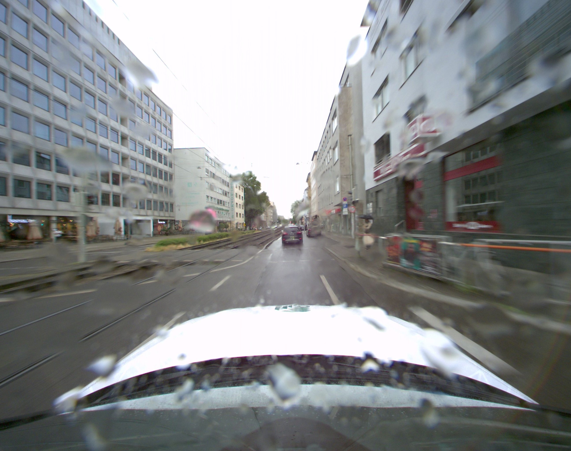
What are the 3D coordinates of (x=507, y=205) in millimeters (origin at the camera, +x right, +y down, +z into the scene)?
(6054, -519, 5931)

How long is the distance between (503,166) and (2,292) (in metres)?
13.3

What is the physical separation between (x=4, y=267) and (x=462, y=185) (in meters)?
25.1

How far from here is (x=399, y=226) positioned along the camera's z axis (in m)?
12.2

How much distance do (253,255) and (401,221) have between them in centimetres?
850

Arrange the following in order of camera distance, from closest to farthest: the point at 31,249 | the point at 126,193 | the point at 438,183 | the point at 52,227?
1. the point at 438,183
2. the point at 31,249
3. the point at 52,227
4. the point at 126,193

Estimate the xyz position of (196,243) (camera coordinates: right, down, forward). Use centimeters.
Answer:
(-834, 171, 1925)

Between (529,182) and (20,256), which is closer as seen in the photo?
(529,182)

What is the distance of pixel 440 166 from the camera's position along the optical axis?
8.56 metres

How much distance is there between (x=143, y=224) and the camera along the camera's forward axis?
36211 mm

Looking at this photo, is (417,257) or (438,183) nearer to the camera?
(417,257)

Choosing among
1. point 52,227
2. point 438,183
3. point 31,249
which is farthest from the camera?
point 52,227

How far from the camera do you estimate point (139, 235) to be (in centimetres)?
3393

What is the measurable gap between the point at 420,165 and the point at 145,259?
45.2 feet

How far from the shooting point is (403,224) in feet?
39.8

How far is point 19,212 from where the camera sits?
2140 centimetres

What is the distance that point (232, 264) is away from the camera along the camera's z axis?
820cm

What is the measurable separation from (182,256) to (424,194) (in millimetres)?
11772

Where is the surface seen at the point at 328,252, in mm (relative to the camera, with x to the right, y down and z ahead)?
(1981, 1435, 10863)

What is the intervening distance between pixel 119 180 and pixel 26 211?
42.9 ft

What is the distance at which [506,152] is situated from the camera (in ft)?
19.5

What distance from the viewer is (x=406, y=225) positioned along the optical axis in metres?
12.1
